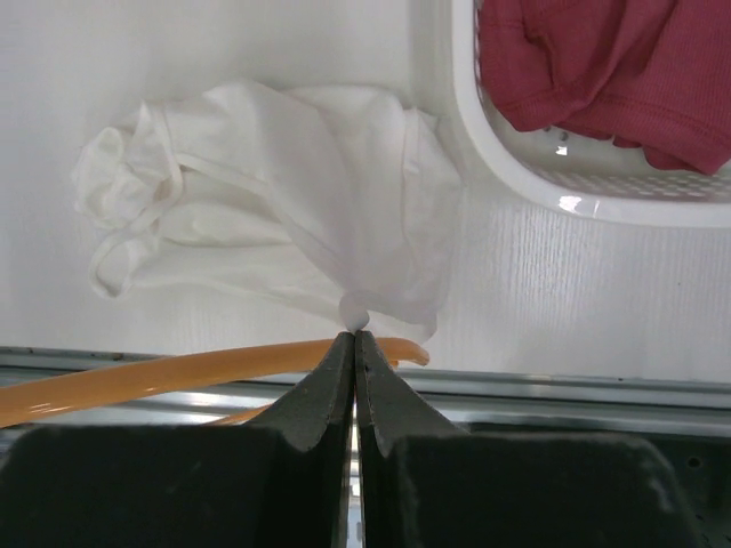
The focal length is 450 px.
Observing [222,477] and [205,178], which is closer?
[222,477]

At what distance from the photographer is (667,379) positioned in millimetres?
302

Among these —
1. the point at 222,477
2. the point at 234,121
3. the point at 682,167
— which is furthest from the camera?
the point at 234,121

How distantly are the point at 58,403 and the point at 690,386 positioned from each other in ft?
1.171

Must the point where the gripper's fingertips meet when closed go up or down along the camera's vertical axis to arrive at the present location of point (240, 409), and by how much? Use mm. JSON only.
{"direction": "down", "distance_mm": 84}

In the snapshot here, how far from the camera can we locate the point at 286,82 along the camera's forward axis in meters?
0.299

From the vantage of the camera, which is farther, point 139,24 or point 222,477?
point 139,24

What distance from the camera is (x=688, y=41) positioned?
20.9 centimetres

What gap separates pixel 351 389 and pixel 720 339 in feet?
1.001

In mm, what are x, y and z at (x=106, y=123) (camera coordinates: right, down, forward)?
(-189, -113, 324)

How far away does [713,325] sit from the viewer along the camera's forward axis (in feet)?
0.951

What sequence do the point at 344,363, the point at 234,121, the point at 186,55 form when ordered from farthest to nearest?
the point at 186,55, the point at 234,121, the point at 344,363

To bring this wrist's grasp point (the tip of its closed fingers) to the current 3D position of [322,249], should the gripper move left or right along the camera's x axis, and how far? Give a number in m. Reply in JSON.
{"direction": "left", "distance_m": 0.024}

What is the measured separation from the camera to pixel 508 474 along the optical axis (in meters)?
0.032

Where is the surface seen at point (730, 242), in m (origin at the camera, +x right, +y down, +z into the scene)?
(0.230, -0.022, 0.279)

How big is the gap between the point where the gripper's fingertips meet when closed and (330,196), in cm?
15.3

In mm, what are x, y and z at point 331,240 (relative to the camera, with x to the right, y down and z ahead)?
(-22, -25, 294)

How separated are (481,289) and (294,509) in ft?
0.921

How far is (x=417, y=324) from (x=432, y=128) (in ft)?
0.435

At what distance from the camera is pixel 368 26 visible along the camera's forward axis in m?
0.285

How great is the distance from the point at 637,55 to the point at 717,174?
8.2cm

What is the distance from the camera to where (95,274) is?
0.349 meters

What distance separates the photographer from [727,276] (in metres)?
0.283

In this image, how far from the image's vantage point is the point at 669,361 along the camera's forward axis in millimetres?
299

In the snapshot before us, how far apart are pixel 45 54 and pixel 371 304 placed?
29.8 cm

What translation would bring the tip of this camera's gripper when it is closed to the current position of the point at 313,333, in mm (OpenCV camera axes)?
(-35, 21, 183)

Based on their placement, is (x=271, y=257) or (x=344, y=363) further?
(x=271, y=257)
